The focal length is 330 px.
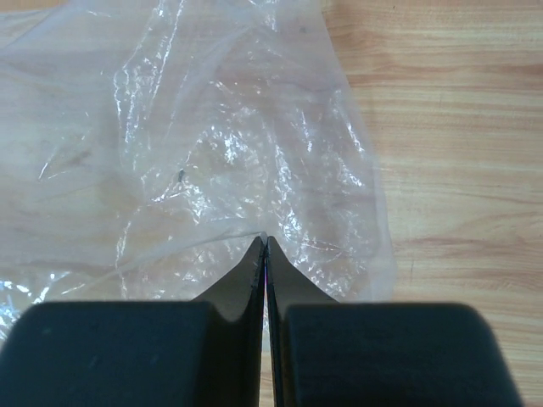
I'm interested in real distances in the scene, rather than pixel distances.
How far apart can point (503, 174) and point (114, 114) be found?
0.758 ft

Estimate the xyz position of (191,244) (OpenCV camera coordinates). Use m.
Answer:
(-0.049, 0.027, 0.211)

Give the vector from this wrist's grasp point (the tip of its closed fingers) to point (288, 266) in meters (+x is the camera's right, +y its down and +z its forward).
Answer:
(0.008, 0.000, -0.044)

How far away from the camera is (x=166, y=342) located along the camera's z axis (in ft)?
0.100

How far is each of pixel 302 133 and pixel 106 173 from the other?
5.16 inches

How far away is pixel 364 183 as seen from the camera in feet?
0.612

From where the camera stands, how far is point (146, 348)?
0.099 feet

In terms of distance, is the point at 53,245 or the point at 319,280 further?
the point at 53,245

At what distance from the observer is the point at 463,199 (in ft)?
0.584

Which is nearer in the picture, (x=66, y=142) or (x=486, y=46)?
(x=486, y=46)

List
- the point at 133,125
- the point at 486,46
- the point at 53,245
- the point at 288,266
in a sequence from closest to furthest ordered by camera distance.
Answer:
the point at 288,266
the point at 486,46
the point at 133,125
the point at 53,245

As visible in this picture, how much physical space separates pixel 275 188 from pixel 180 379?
0.558 ft

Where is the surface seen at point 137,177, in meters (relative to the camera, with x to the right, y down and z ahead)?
(-0.085, -0.016, 0.212)

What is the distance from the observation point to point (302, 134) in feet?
0.622

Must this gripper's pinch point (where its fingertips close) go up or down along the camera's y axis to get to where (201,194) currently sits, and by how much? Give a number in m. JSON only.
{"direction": "up", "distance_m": 0.025}

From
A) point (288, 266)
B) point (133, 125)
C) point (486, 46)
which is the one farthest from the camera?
point (133, 125)

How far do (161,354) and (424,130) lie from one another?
7.21 inches

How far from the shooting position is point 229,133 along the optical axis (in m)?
0.197

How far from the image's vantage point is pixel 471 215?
0.585 feet

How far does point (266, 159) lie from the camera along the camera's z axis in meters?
0.195

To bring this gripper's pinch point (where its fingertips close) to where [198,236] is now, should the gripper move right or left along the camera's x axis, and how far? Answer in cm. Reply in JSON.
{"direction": "left", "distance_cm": 4.3}

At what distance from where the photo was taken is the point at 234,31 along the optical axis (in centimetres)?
18.9

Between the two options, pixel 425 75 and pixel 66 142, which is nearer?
pixel 425 75

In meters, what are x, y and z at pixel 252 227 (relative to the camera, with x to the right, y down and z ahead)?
(-0.009, 0.016, 0.202)

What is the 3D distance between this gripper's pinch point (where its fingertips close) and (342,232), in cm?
6.2

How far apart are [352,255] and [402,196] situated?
4.4 centimetres

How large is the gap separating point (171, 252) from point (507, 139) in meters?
0.205
